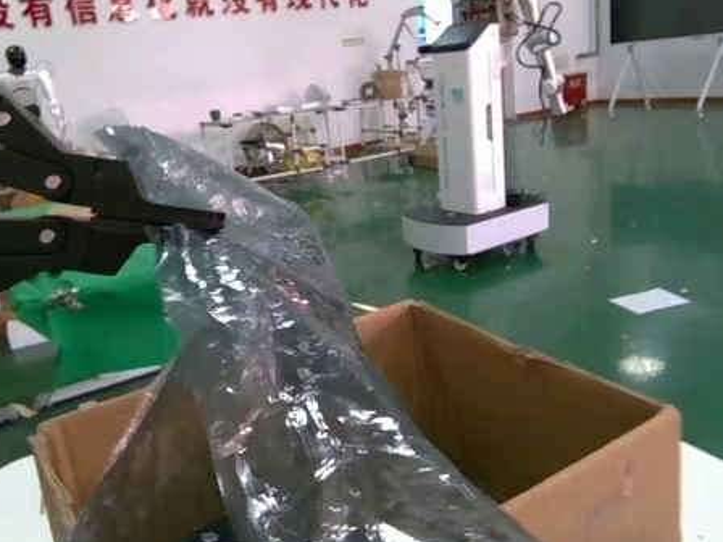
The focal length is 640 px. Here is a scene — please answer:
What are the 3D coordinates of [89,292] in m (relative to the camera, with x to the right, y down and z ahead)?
(-0.526, 0.042, 1.191)

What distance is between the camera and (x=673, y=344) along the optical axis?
7.718 ft

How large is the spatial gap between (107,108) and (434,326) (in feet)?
18.901

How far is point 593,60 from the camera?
7453mm

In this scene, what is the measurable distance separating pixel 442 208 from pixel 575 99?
5.049 m

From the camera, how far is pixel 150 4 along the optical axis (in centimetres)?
549.6

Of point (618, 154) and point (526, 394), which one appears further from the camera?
point (618, 154)

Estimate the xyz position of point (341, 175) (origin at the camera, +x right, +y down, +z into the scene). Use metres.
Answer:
(-0.202, -0.938, 6.131)

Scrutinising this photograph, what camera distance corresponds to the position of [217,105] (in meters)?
5.919

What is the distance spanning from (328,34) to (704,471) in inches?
245.65

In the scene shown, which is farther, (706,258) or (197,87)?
(197,87)

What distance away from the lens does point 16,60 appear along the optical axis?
4999 millimetres

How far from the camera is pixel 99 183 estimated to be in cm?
17.7

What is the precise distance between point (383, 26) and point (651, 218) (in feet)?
12.381

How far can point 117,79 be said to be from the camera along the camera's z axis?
5.525 meters

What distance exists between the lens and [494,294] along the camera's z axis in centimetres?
293.9

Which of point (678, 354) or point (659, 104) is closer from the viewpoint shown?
point (678, 354)
